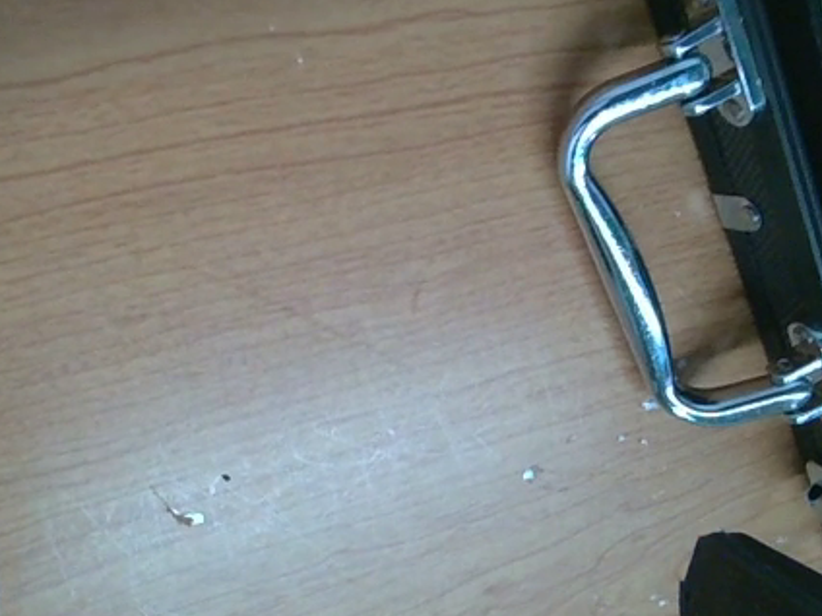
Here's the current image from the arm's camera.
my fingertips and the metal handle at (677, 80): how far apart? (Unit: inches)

5 in.

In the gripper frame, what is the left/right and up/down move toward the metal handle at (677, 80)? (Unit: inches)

Right 3 in, then up 2 in.

